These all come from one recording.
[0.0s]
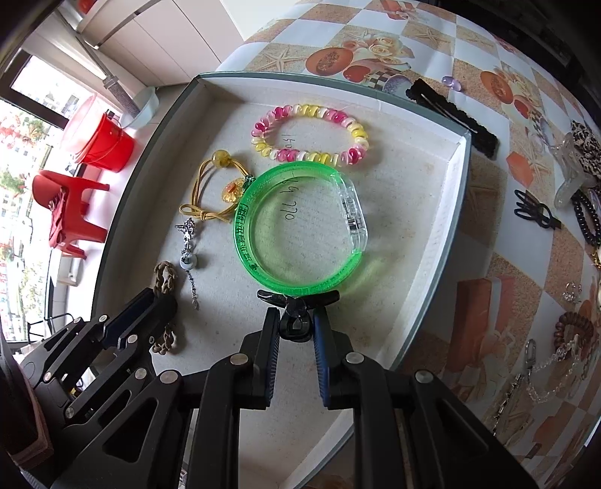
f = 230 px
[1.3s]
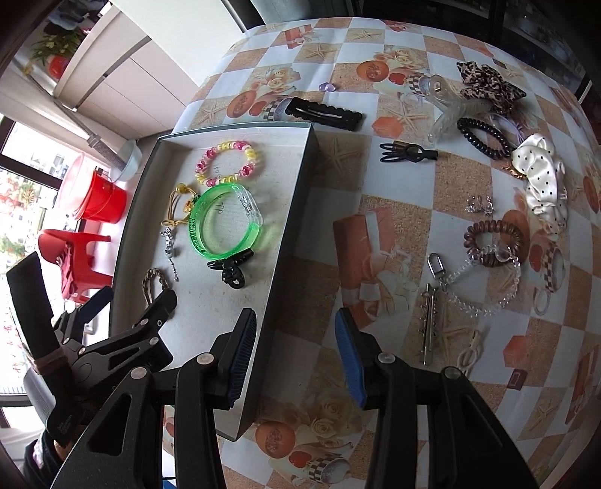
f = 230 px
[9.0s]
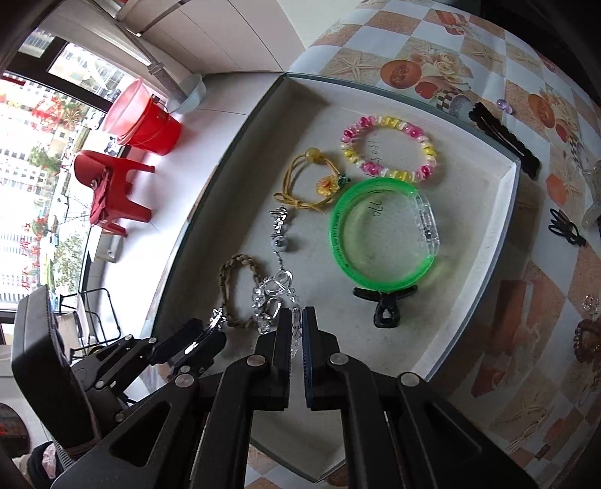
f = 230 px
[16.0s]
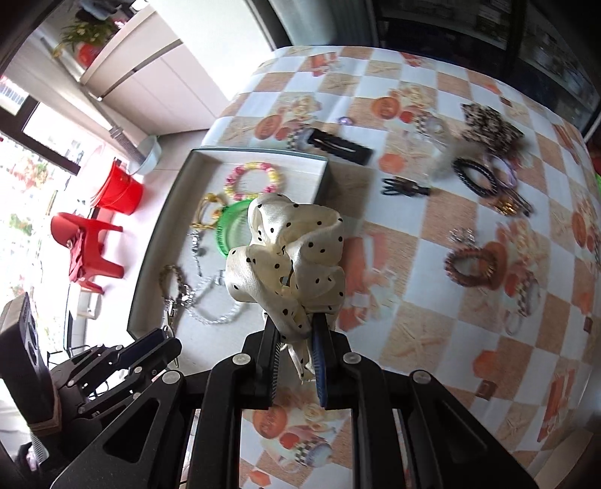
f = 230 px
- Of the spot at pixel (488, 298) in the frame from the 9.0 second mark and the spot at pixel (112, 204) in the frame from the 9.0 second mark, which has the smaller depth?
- the spot at pixel (488, 298) in the frame from the 9.0 second mark
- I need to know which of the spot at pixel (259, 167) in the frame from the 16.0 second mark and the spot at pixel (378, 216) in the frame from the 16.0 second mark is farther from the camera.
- the spot at pixel (259, 167) in the frame from the 16.0 second mark
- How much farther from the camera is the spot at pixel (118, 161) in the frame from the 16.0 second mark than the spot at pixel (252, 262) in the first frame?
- 45.9 inches
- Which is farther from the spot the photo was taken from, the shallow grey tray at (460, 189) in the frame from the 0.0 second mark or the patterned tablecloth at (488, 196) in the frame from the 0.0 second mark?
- the patterned tablecloth
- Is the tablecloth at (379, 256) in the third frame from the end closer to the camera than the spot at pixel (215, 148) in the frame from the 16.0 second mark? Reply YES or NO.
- YES
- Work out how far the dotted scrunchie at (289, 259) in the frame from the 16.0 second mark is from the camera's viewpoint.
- 4.2 inches
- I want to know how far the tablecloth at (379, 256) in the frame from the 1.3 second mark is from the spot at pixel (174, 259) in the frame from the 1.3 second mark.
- 8.3 inches
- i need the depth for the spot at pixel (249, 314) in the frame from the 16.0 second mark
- 9.7 inches
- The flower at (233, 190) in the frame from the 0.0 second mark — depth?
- 5.5 inches
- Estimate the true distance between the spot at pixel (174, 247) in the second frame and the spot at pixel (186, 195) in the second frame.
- 2.4 inches
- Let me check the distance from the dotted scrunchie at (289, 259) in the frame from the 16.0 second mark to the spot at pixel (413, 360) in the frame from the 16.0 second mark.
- 6.8 inches
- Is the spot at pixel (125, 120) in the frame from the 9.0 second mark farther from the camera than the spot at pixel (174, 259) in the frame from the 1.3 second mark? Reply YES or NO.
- YES
